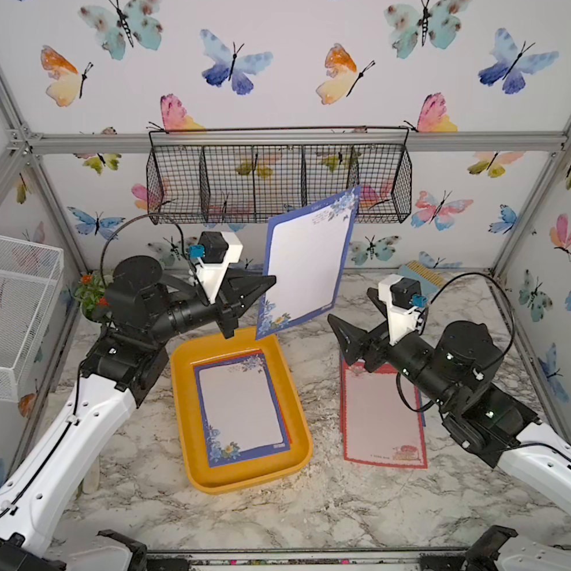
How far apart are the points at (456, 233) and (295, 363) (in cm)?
56.8
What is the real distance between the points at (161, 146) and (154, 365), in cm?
59.5
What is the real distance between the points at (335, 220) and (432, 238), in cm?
65.9
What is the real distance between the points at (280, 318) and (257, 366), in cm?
33.0
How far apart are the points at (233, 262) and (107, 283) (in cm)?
15.2
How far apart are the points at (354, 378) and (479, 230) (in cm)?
54.9
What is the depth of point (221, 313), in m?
0.560
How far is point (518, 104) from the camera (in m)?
0.901
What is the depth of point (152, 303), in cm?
51.9
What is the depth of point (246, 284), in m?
0.595
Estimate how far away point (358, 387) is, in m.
0.993
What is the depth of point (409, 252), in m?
1.236
